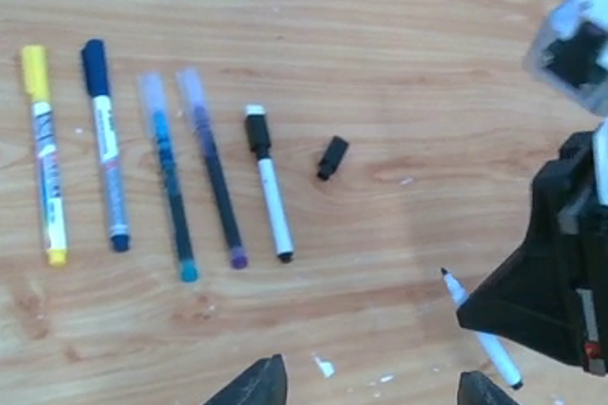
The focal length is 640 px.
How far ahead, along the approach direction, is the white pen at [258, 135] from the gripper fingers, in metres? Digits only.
0.270
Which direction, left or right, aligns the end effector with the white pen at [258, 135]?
left
